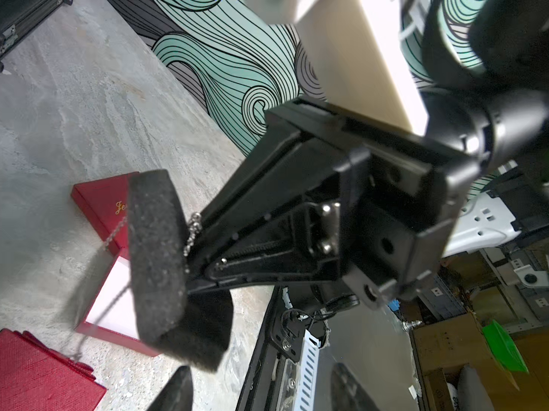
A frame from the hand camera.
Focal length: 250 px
Per the wrist feed, pointing the jaws at the pale arm housing at pixel (365, 70) needs a move up.
In the pointing direction, the distance still to close between the jaws and the pale arm housing at pixel (365, 70) is 40 mm.
Relative to the end effector, the pale arm housing at pixel (365, 70) falls on the right.
